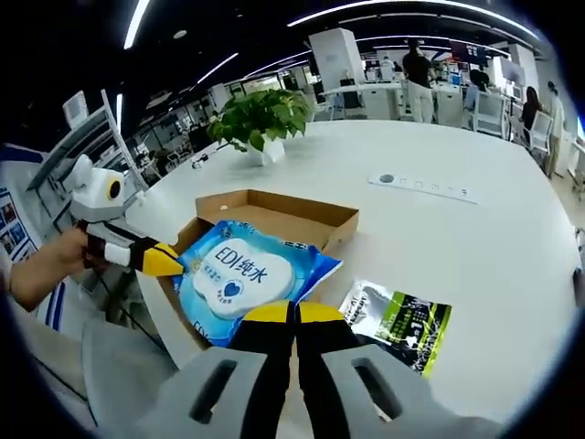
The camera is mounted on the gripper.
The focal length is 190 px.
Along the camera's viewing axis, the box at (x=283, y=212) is 42.4 centimetres out.
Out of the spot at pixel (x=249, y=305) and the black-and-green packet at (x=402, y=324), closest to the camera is the spot at pixel (x=249, y=305).
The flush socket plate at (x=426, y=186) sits 37.9 centimetres from the camera.
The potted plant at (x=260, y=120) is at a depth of 58.0 centimetres.
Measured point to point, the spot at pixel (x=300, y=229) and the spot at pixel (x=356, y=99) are 508.5 centimetres apart.
